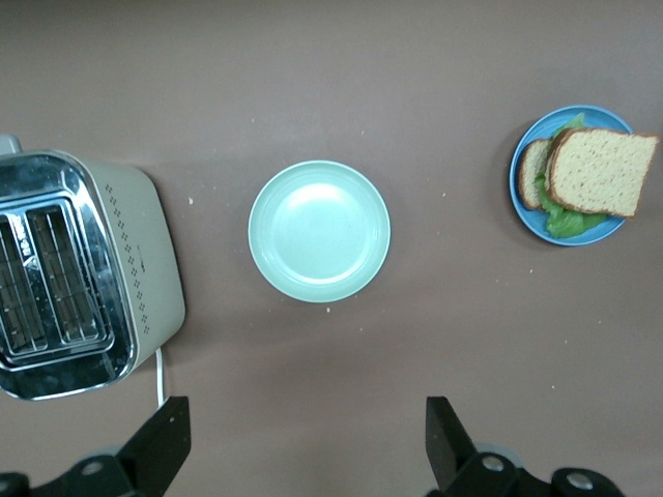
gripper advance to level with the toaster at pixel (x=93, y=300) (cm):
23.9
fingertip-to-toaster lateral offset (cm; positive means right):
-23.4
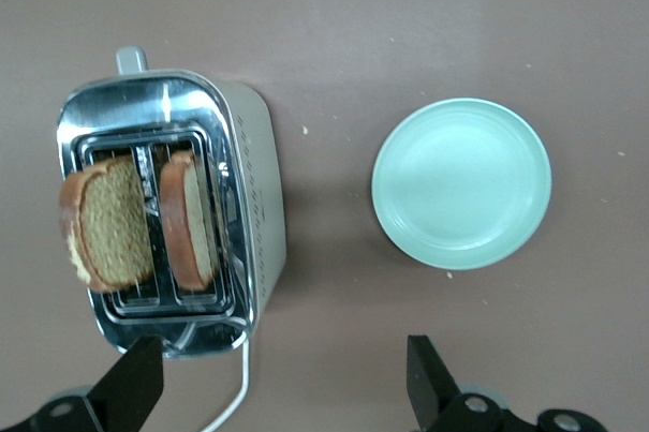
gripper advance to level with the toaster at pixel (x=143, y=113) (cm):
17.4
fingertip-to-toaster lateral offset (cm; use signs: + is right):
-12.4
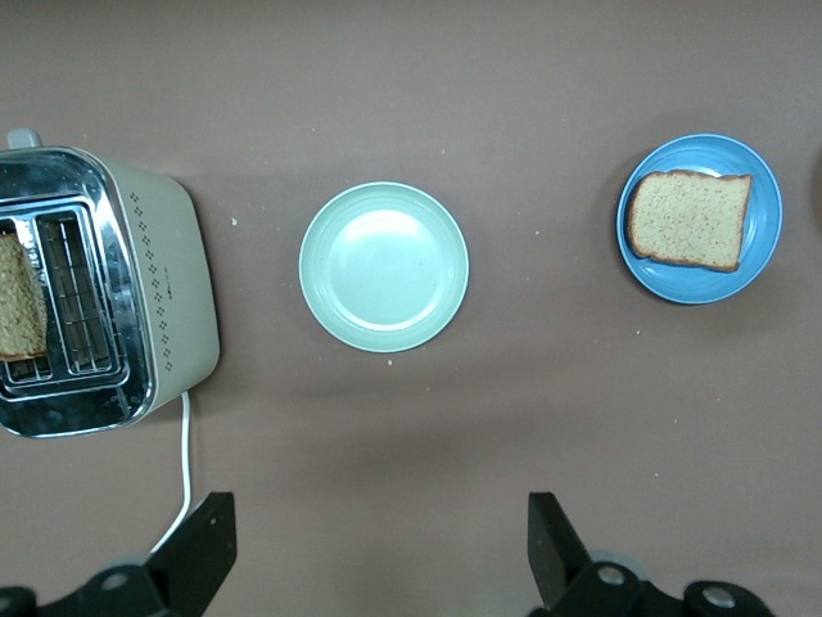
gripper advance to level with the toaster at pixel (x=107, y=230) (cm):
26.6
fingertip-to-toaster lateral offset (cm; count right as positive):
-25.2
